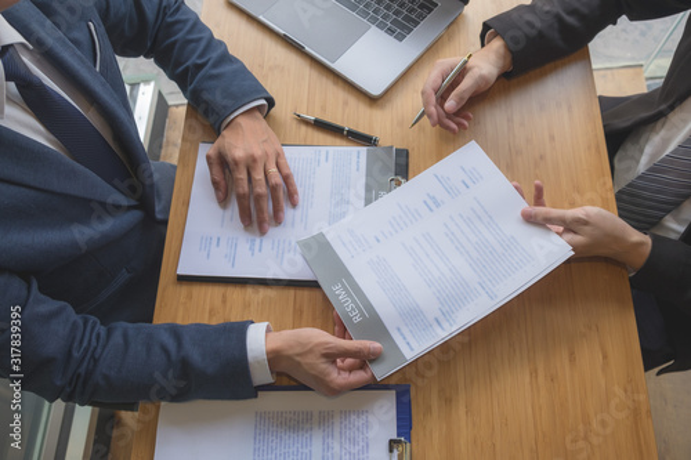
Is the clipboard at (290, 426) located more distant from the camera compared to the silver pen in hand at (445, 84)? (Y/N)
N
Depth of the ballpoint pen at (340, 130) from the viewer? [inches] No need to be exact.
About 37 inches from the camera.
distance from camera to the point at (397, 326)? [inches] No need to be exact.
I'd say 32 inches.
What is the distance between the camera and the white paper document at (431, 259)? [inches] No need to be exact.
The white paper document at (431, 259) sits about 33 inches away.
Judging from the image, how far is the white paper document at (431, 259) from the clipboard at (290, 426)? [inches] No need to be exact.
I'd say 11 inches.
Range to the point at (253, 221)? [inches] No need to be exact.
35 inches from the camera.
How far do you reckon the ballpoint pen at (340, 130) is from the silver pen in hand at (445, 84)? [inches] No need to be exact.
Close to 6 inches.
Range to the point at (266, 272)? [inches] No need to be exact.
34 inches, roughly.
